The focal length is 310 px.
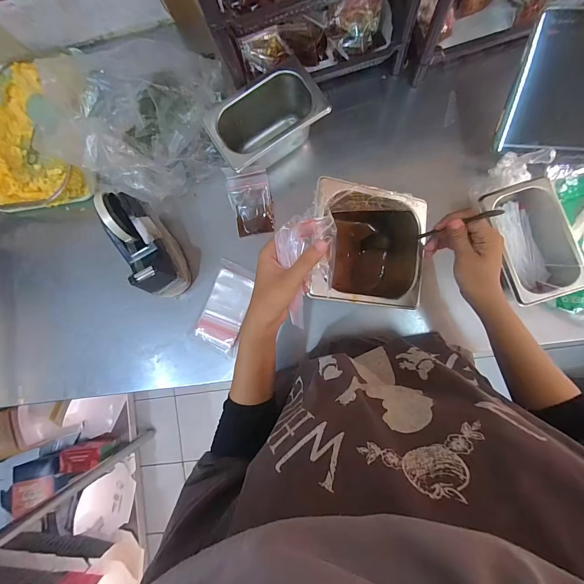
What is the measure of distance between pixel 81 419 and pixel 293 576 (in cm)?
154.1

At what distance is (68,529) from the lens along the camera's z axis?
1250mm

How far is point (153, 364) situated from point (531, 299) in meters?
0.632

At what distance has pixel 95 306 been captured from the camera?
0.636 metres

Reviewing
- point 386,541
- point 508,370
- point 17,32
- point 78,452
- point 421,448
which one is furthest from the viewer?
point 78,452

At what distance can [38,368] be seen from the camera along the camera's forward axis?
632mm

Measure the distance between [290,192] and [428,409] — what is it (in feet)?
1.498

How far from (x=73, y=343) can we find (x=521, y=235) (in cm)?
84.1

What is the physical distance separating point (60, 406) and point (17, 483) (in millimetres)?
378

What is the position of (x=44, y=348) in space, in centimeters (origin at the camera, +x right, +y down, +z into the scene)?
(-50.6, 11.5, 63.5)

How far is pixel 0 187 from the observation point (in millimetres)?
586

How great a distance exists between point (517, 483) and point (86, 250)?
734 millimetres

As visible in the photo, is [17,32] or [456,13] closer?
[456,13]

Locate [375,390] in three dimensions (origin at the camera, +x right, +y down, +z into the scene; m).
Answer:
(0.081, 0.096, 0.302)

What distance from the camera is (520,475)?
0.196 m

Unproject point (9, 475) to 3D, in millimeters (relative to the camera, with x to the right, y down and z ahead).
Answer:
(-1185, 769, 1300)

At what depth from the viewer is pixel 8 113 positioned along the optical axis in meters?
0.607

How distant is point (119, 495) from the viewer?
1.356 m

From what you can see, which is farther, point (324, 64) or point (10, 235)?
point (10, 235)

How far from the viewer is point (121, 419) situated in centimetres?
136.5

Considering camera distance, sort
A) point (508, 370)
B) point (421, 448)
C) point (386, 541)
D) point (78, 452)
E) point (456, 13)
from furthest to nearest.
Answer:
point (78, 452) → point (456, 13) → point (508, 370) → point (421, 448) → point (386, 541)

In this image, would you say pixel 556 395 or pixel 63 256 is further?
pixel 63 256

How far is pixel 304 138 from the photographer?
0.547 metres
